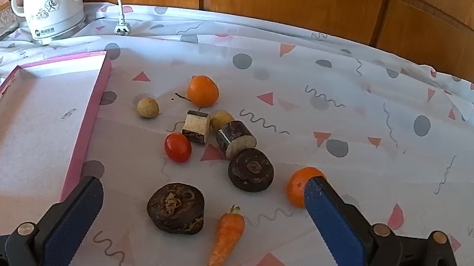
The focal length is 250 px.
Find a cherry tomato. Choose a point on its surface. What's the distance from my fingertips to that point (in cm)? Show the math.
Where the fingertips would meet: pixel (205, 172), depth ≈ 12.9 cm
Cherry tomato: pixel (177, 147), depth ≈ 23.7 cm
Forward = object depth − fingertip depth = 23.7 − 12.9 = 10.8 cm
Right of the fingertips ≈ -2.7 cm
Down from the fingertips ≈ 0.5 cm
Total distance = √(forward² + right² + down²) = √(10.8² + (-2.7)² + 0.5²) = 11.1 cm
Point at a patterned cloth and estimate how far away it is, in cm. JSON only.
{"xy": [367, 105], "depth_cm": 30.5}
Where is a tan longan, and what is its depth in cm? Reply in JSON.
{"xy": [147, 107], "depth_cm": 28.5}
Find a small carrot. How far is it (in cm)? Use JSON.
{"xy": [226, 241], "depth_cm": 17.2}
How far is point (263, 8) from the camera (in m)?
0.466
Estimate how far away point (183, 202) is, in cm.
18.6
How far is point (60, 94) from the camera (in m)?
0.318
